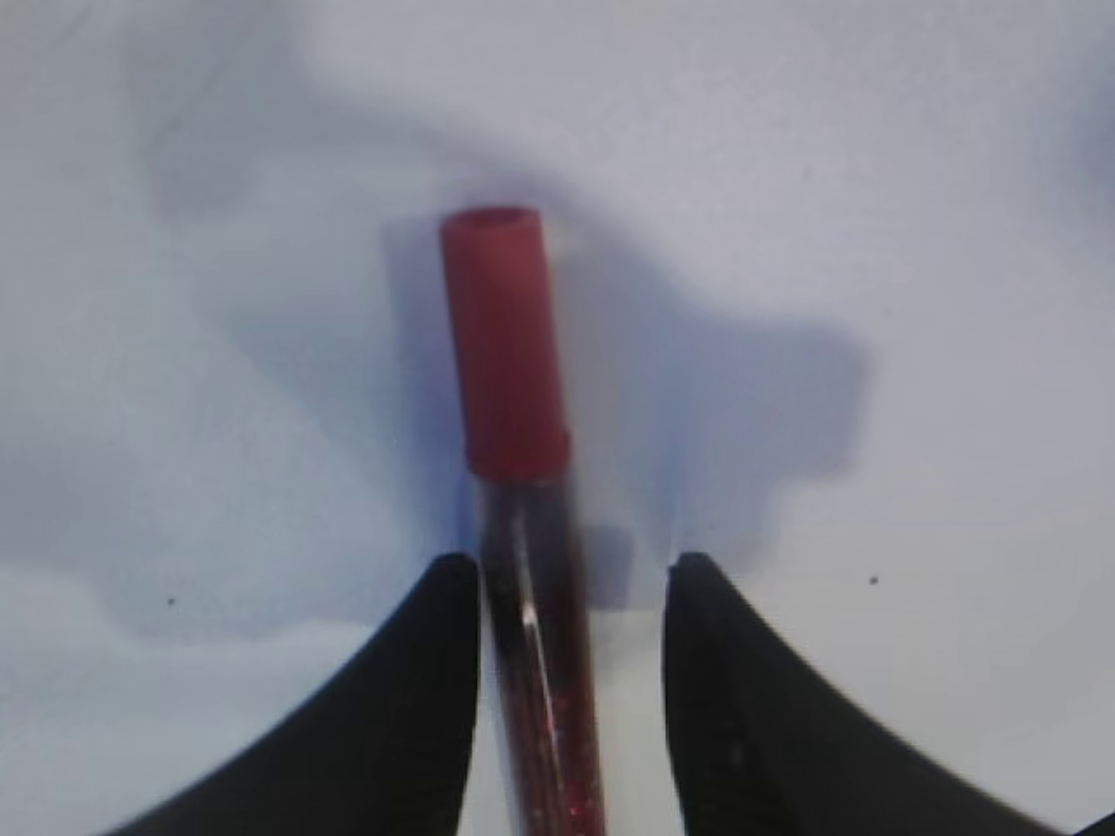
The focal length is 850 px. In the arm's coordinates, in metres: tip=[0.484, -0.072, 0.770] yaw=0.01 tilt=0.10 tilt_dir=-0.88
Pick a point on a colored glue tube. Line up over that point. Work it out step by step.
Colored glue tube: pixel (525, 523)
Spot straight below the gripper: (574, 615)
Offset right in the image ≈ -0.007 m
Offset up in the image ≈ 0.017 m
Image right, in the arm's axes = (cos(yaw), sin(yaw)) = (cos(0.01), sin(0.01)) = (1.000, 0.010)
Image up, in the arm's axes = (-sin(yaw), cos(yaw)) = (-0.010, 1.000)
Move = offset right × image right + offset up × image up = -0.007 × (1.000, 0.010) + 0.017 × (-0.010, 1.000) = (-0.007, 0.017) m
Target = tip + move = (0.484, -0.072) + (-0.007, 0.017) = (0.477, -0.055) m
Distance to move = √((-0.007)² + 0.017²) = 0.018 m
Lined up before the move (within 0.02 m)? 0.018 < 0.02, so yes
